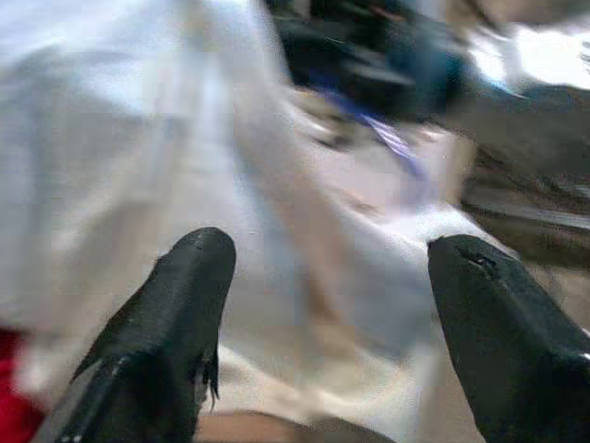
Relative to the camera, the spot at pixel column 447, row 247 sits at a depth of 3.5 inches.
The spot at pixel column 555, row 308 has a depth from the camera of 2.6 inches.
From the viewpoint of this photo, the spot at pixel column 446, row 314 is 3.5 inches away.
